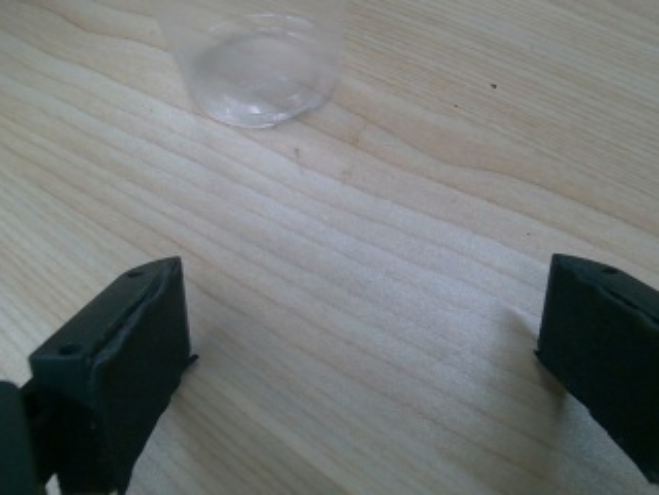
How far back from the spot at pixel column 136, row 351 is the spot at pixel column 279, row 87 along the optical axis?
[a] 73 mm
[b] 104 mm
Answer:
a
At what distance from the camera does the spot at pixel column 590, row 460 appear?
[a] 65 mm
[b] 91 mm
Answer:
b
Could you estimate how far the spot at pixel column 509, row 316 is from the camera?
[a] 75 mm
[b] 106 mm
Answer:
b
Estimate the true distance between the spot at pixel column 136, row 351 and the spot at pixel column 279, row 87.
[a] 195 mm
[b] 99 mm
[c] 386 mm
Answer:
b
